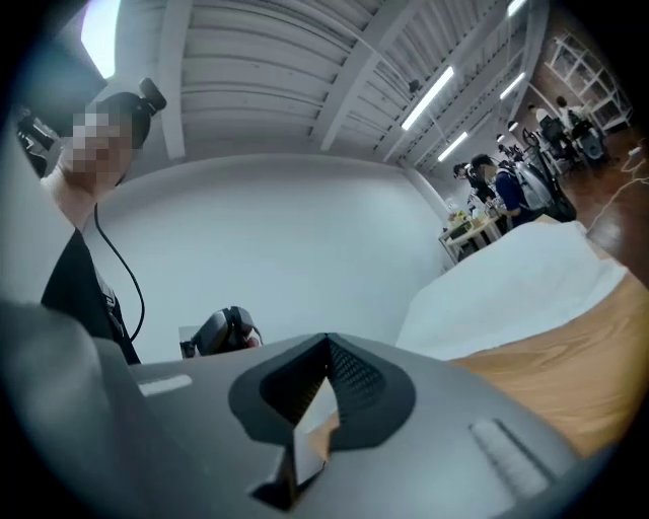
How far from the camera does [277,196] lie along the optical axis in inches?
54.24

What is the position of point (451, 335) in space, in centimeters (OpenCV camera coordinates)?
(33.5, 20.1, 31.1)

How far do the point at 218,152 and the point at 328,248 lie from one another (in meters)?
1.429

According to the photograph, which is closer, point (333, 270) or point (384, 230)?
point (333, 270)

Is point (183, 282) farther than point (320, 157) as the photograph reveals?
No

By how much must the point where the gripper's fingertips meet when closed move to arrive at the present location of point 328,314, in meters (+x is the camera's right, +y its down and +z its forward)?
(0.029, 0.363, 0.998)

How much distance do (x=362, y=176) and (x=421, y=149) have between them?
2830 millimetres

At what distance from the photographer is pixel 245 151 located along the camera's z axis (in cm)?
126.9

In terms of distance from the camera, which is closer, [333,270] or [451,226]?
[333,270]

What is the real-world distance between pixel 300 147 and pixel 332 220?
3.659 ft

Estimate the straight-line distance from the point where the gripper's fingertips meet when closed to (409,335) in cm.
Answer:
47.5

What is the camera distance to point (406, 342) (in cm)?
42.9

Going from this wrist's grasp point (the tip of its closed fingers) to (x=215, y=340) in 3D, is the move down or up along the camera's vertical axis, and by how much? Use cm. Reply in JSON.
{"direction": "down", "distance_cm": 4.1}

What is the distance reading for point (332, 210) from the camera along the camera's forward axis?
1.624 metres

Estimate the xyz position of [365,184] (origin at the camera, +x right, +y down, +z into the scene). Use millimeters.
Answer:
(641, -1178, 2245)

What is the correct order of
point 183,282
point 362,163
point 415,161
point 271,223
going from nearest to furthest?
point 183,282, point 271,223, point 362,163, point 415,161

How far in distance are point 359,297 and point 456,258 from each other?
285.9 centimetres

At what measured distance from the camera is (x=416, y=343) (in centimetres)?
39.4

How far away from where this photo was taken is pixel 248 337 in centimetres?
18.2

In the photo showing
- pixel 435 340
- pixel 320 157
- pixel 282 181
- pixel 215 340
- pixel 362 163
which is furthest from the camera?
pixel 362 163

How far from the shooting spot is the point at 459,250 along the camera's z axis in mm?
3055

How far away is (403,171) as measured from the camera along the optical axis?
356.9cm

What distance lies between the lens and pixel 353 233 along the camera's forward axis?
160.4cm

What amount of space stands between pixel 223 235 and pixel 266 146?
3.872 feet

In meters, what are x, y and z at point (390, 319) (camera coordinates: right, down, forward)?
(0.626, 0.578, 1.335)

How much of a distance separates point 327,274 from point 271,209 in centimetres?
75.6

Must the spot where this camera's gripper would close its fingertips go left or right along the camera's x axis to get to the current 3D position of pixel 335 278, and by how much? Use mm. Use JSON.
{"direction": "right", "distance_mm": 91}
